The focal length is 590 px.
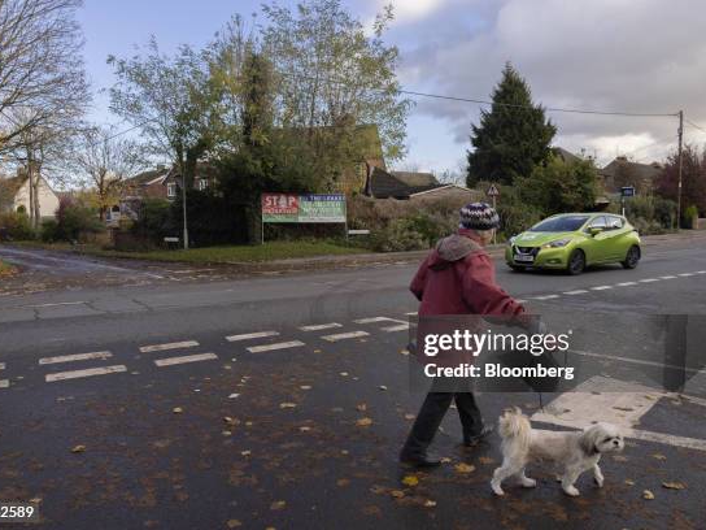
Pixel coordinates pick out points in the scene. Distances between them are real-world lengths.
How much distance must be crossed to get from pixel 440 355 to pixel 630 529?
139 cm

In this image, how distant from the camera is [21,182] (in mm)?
45810

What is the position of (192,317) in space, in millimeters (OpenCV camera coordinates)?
(-2528, 828, 9178)

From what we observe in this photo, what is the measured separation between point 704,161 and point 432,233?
1402 inches

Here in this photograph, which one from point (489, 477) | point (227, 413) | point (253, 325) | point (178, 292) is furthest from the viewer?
point (178, 292)

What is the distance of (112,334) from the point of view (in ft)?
25.9

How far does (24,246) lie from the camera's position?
137 ft

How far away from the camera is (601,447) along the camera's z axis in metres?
3.39

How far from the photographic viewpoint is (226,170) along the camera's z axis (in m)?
23.8

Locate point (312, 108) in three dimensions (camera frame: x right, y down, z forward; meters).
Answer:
(-1.71, -6.54, 24.46)

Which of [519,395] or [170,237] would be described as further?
[170,237]

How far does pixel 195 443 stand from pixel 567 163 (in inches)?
1260

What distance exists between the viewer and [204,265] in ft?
67.7

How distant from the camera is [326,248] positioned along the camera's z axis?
23.8 m

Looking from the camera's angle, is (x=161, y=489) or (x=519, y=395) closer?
(x=161, y=489)

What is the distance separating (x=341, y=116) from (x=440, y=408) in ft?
71.1

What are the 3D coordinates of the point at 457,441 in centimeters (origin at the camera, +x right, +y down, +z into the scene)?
(78, 131, 440)

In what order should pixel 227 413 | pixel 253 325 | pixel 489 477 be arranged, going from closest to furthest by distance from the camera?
1. pixel 489 477
2. pixel 227 413
3. pixel 253 325

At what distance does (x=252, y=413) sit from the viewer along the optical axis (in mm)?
4878

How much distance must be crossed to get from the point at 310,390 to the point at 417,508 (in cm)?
228

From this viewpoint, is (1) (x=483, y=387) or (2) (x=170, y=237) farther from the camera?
(2) (x=170, y=237)

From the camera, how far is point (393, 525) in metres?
3.18

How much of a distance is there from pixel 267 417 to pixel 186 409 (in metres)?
0.74
